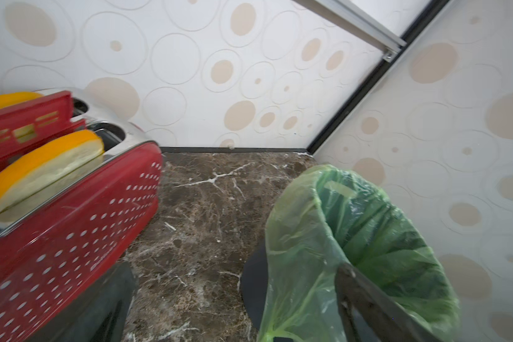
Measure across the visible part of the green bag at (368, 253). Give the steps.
Real size ≈ 22.6 cm
Edges: (266, 253), (433, 253)
Size in the image = 433 - 266 = 167 px
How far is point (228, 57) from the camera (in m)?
0.481
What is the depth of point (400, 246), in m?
0.307
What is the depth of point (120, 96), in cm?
44.1
